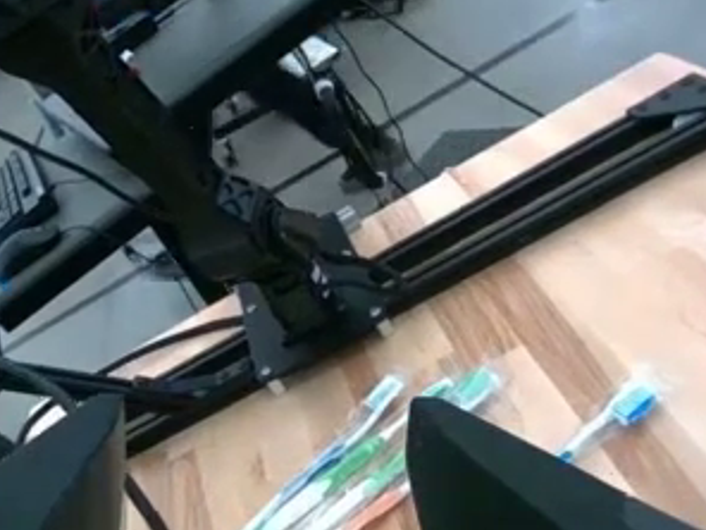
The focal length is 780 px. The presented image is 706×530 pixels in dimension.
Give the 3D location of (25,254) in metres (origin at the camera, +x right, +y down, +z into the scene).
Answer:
(-0.459, -0.016, 1.023)

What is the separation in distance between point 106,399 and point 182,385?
60.6cm

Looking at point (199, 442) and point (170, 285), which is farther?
point (170, 285)

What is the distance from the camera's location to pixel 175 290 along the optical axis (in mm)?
2763

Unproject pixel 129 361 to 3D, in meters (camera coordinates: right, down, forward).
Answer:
(-0.246, 0.107, 0.823)

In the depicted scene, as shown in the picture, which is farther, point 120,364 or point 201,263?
point 120,364

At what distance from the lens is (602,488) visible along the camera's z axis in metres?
0.08

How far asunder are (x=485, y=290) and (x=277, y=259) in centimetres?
17.2

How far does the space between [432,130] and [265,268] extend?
2359 millimetres

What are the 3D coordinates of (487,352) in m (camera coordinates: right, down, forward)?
(0.096, 0.066, 0.607)

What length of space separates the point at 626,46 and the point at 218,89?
205.1cm

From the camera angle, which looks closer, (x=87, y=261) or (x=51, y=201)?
(x=87, y=261)

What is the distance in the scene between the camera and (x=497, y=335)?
0.62 meters

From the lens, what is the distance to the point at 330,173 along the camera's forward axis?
2.96 m

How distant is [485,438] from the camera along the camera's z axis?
0.09m

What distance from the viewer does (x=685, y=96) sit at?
71.2 cm

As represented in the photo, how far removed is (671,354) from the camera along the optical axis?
1.758ft

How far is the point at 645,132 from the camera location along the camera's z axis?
0.72 meters

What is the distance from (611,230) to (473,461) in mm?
600

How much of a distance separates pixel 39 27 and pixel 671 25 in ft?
8.74

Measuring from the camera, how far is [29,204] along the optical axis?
1137 mm

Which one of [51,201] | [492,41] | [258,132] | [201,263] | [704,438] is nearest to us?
[704,438]

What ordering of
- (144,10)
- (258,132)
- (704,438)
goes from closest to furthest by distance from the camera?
1. (704,438)
2. (144,10)
3. (258,132)
